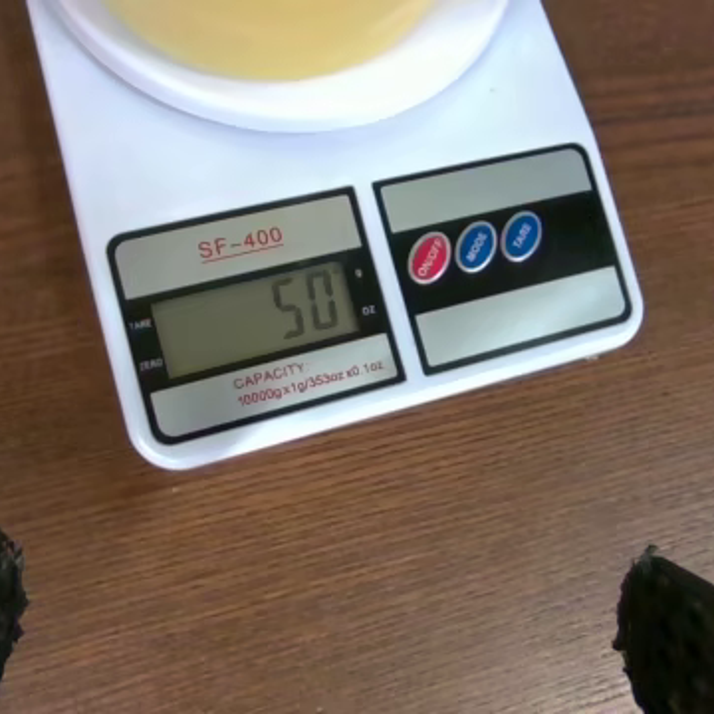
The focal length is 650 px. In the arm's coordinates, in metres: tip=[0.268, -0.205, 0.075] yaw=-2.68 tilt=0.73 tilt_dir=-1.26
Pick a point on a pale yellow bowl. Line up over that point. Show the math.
Pale yellow bowl: at (240, 38)
Where the gripper would land: (286, 560)
Offset right in the image ≈ -0.019 m
Offset up in the image ≈ 0.129 m
Image right, in the arm's axes = (cos(yaw), sin(yaw)) = (cos(-2.68), sin(-2.68)) = (-0.895, -0.445)
Image up, in the arm's axes = (-sin(yaw), cos(yaw)) = (0.445, -0.895)
Move = offset right · image right + offset up · image up = -0.019 · (-0.895, -0.445) + 0.129 · (0.445, -0.895) = (0.074, -0.107) m
Goal = tip + move = (0.268, -0.205) + (0.074, -0.107) = (0.342, -0.312) m
Length of the move = √(0.074² + (-0.107)²) = 0.130 m
Already lined up (within 0.02 m)? 0.130 ≥ 0.02, so no
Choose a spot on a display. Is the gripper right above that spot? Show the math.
Display: at (254, 318)
Where the gripper would land: (286, 560)
Offset right in the image ≈ -0.012 m
Offset up in the image ≈ 0.062 m
Image right, in the arm's axes = (cos(yaw), sin(yaw)) = (cos(-2.68), sin(-2.68)) = (-0.895, -0.445)
Image up, in the arm's axes = (-sin(yaw), cos(yaw)) = (0.445, -0.895)
Move = offset right · image right + offset up · image up = -0.012 · (-0.895, -0.445) + 0.062 · (0.445, -0.895) = (0.038, -0.050) m
Goal = tip + move = (0.268, -0.205) + (0.038, -0.050) = (0.306, -0.255) m
Length of the move = √(0.038² + (-0.050)²) = 0.063 m
Lined up (within 0.02 m)? 0.063 ≥ 0.02, so no
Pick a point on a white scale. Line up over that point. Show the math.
White scale: at (356, 240)
Where the gripper would land: (286, 560)
Offset right in the image ≈ 0.015 m
Offset up in the image ≈ 0.085 m
Image right, in the arm's axes = (cos(yaw), sin(yaw)) = (cos(-2.68), sin(-2.68)) = (-0.895, -0.445)
Image up, in the arm's axes = (-sin(yaw), cos(yaw)) = (0.445, -0.895)
Move = offset right · image right + offset up · image up = 0.015 · (-0.895, -0.445) + 0.085 · (0.445, -0.895) = (0.024, -0.083) m
Goal = tip + move = (0.268, -0.205) + (0.024, -0.083) = (0.292, -0.288) m
Length of the move = √(0.024² + (-0.083)²) = 0.086 m
Already lined up (within 0.02 m)? 0.086 ≥ 0.02, so no
